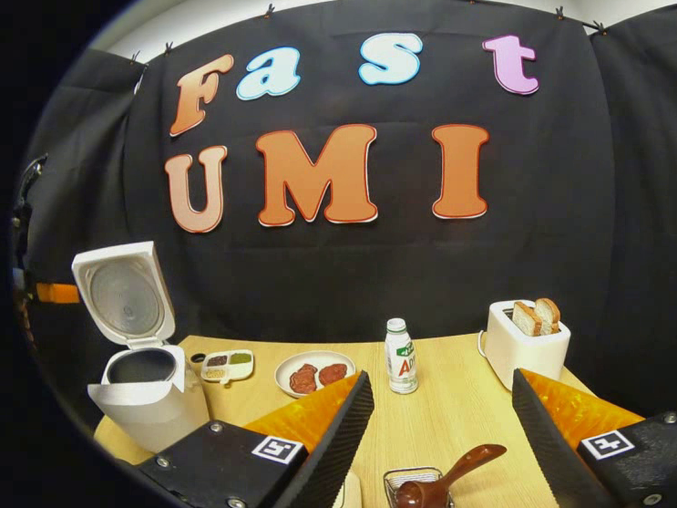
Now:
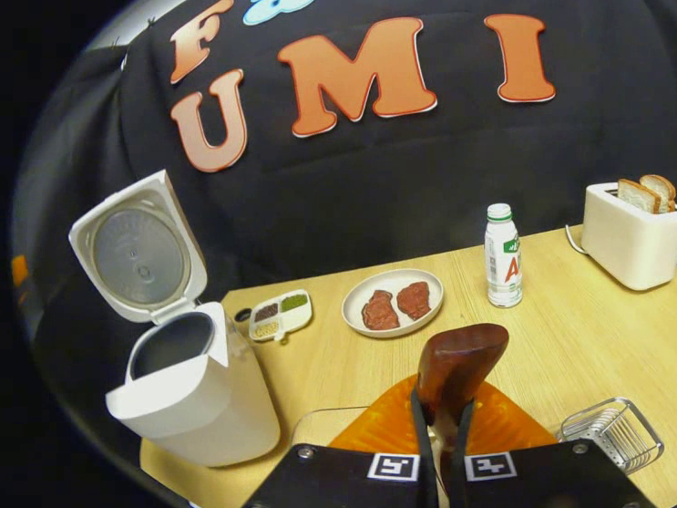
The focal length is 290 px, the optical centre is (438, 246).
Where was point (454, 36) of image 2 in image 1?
[402, 147]
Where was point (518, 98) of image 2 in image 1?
[449, 214]
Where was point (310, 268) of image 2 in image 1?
[258, 332]
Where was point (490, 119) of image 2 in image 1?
[422, 233]
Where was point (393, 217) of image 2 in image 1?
[330, 305]
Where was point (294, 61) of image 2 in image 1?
[268, 153]
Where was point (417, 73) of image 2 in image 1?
[364, 185]
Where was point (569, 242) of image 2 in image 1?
[476, 345]
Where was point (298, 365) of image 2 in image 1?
[235, 403]
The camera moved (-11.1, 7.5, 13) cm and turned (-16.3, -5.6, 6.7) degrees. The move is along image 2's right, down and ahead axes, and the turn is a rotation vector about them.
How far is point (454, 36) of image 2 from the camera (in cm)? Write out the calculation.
Match in image 1: (402, 147)
Lens distortion: too large to triangulate
Depth by eye: about 50.4 cm
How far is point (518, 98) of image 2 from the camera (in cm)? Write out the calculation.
Match in image 1: (449, 214)
Lens distortion: too large to triangulate
Depth by eye: about 58.5 cm
